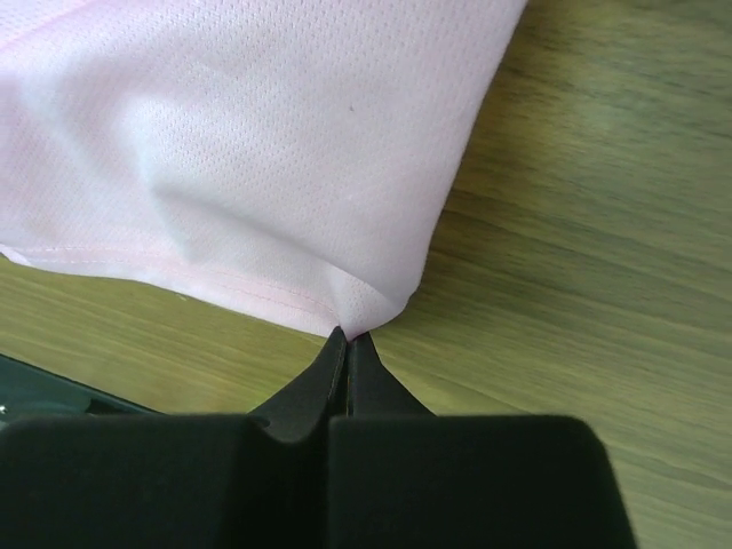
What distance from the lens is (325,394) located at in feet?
0.294

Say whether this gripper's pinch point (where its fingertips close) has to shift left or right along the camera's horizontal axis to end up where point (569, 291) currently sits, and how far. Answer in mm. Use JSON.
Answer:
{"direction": "right", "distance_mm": 59}

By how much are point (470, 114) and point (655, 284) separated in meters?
0.064

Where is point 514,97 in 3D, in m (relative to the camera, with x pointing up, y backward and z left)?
(0.036, -0.090, -0.029)

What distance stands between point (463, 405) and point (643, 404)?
0.195 feet

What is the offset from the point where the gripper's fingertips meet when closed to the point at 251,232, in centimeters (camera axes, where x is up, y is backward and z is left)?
(3.2, 1.9, 2.8)

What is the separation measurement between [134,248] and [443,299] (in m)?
0.104

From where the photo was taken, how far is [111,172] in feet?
0.420

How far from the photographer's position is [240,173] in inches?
4.43

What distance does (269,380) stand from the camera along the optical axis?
0.650 ft

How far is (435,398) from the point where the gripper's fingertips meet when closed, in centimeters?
4.8

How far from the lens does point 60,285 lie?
0.192m

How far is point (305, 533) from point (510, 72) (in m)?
0.087

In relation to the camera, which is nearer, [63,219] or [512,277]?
[512,277]

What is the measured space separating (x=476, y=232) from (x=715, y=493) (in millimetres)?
146

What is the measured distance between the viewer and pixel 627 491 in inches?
7.12

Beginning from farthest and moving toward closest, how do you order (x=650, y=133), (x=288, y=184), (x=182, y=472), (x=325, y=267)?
(x=325, y=267)
(x=288, y=184)
(x=650, y=133)
(x=182, y=472)

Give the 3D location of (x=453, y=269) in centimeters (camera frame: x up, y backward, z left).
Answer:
(0.2, -12.6, -2.4)

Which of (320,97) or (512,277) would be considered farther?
(512,277)

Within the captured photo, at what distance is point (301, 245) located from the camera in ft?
0.418

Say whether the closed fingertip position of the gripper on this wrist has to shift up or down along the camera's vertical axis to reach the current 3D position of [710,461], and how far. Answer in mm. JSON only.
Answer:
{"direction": "down", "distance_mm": 44}

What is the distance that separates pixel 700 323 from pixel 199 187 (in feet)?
0.443

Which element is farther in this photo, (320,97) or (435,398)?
(435,398)

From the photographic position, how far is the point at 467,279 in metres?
0.127

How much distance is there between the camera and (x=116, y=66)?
0.102 meters

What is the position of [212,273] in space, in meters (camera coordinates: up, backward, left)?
(0.001, -0.152, 0.053)

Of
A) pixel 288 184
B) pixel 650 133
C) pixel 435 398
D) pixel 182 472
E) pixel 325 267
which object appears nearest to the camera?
pixel 182 472
